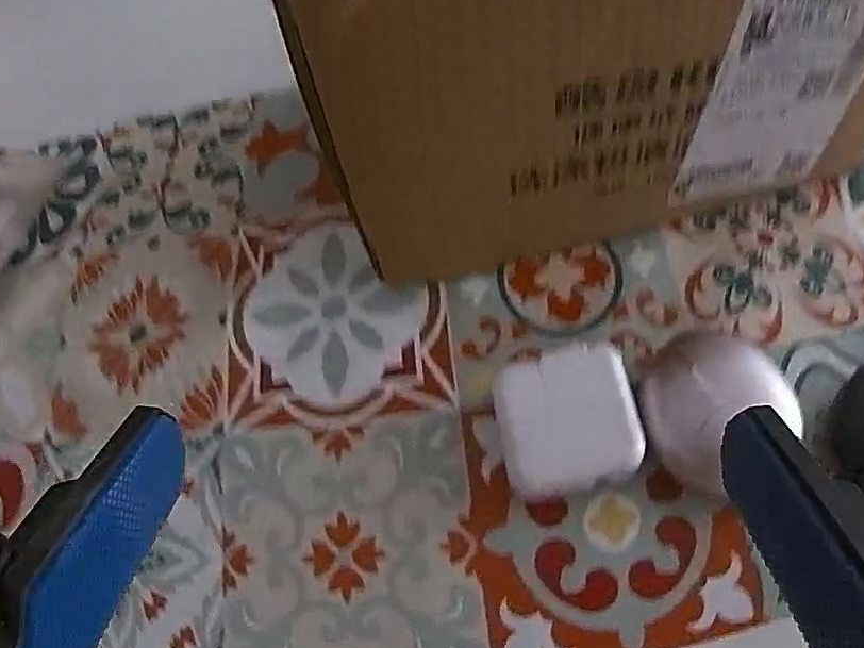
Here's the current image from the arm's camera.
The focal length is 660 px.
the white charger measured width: 4.4 cm.
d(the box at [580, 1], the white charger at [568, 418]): 12.4 cm.
